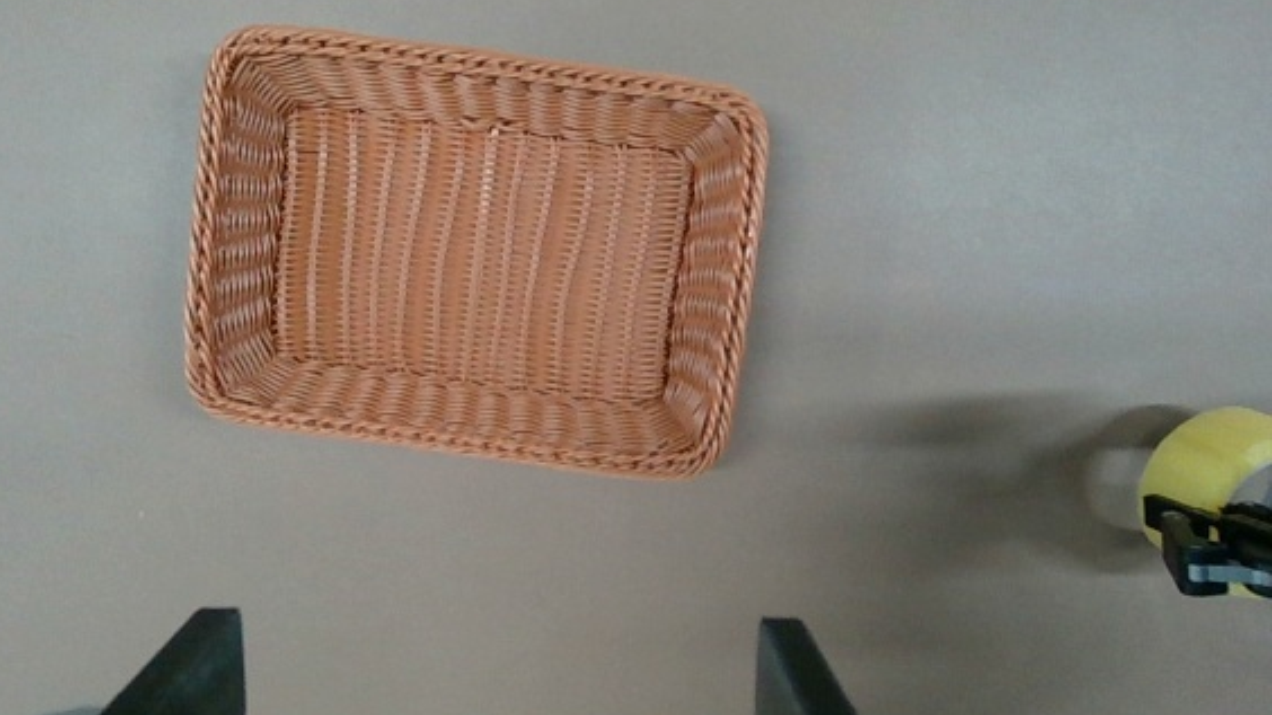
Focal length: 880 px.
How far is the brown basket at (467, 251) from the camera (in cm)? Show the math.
Real size ≈ 34.2 cm
Edges: (195, 213), (749, 289)
Apparent size = √((749 - 195)² + (289 - 213)²) = 559 px
Depth = focal length × real size / apparent size = 880 × 34.2 / 559 = 53.8 cm
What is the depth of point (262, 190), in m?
0.57
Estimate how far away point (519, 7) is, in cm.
58.2
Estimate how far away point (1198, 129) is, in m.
0.59
